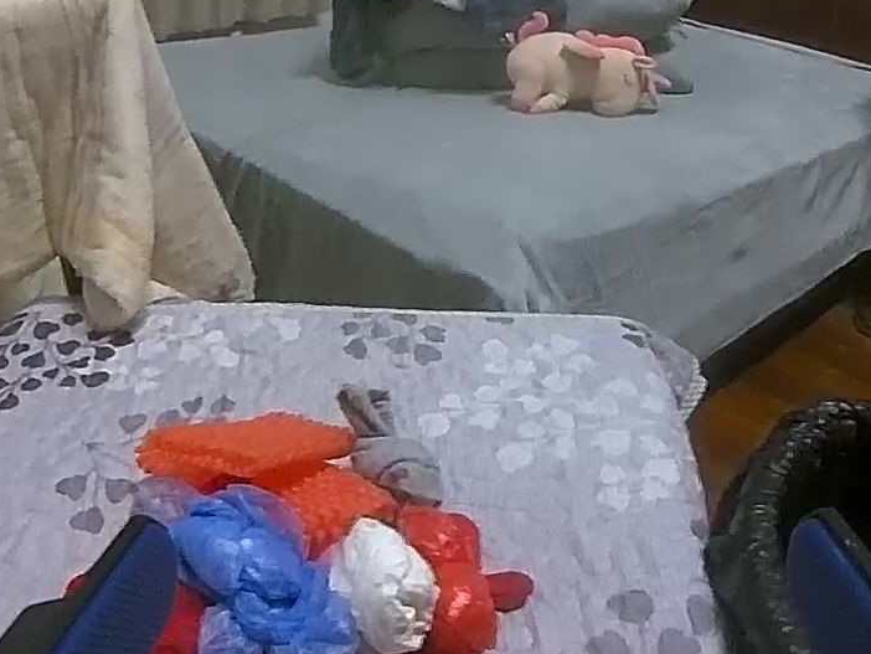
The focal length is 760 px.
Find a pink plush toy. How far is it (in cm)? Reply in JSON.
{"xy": [553, 72], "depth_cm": 139.1}
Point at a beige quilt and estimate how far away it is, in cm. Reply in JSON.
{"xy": [9, 112], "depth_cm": 54.8}
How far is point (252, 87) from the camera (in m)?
1.577
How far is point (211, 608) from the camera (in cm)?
27.9
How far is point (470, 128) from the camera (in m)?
1.290
